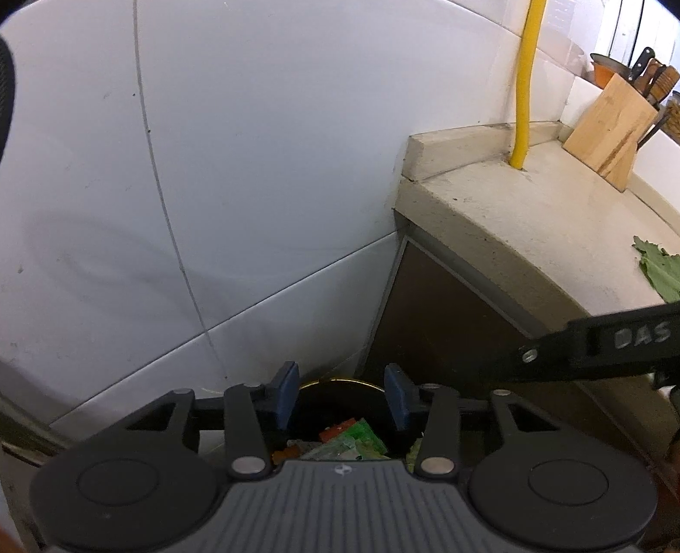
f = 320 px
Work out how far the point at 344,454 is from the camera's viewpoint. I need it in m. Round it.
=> About 0.41 metres from the camera.
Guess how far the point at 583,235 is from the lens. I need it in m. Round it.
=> Roughly 0.27 metres from the viewpoint.
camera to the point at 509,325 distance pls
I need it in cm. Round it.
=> About 27 centimetres.
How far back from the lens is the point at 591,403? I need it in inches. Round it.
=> Estimated at 8 inches.
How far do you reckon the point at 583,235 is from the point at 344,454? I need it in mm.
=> About 411 millimetres, straight-line.
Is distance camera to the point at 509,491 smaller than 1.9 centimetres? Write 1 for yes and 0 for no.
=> 0
